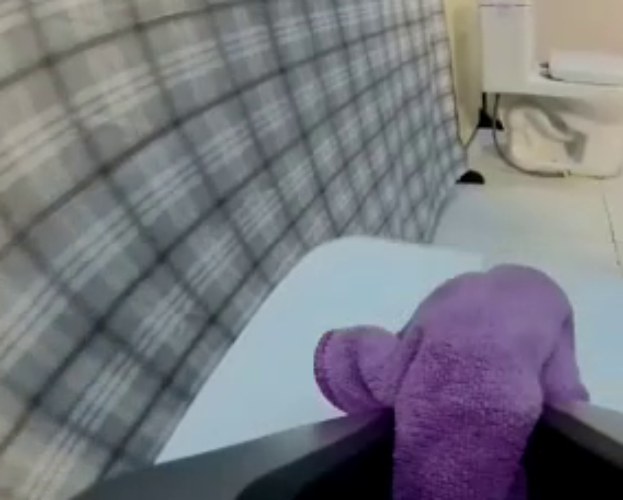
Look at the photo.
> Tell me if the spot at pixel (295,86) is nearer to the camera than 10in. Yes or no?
no
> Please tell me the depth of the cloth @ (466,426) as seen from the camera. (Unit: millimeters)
approx. 70mm
